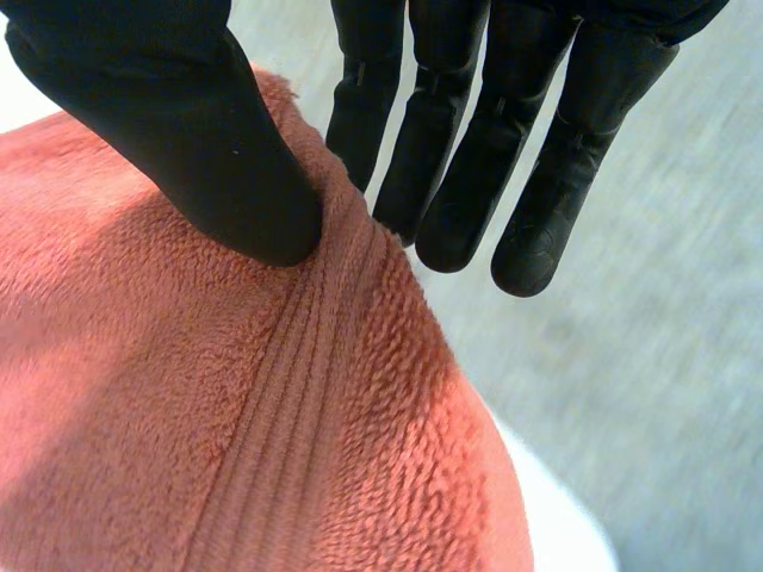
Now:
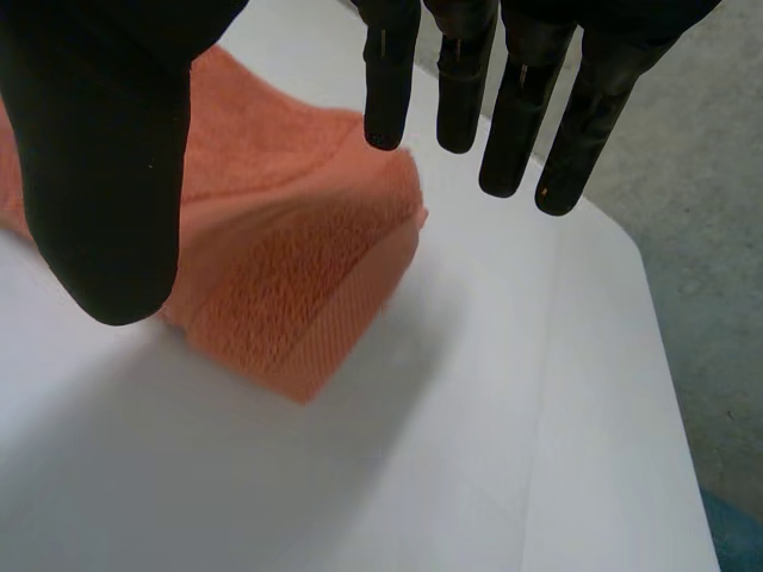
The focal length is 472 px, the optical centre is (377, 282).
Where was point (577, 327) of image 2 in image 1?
out of view
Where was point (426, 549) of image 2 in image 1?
out of view
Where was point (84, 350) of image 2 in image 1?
out of view
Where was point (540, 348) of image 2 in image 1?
out of view
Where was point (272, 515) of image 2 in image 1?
out of view
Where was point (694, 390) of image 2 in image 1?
out of view
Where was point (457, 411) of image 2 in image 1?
out of view
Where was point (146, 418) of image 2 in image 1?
out of view
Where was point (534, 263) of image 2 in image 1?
out of view
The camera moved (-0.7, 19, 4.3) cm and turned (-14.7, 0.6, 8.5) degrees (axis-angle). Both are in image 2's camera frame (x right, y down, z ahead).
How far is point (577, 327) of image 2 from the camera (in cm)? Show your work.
In image 1: out of view, so can't triangulate
Depth ≈ 33.5 cm
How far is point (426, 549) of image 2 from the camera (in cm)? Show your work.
In image 1: out of view, so can't triangulate
Depth ≈ 15.0 cm
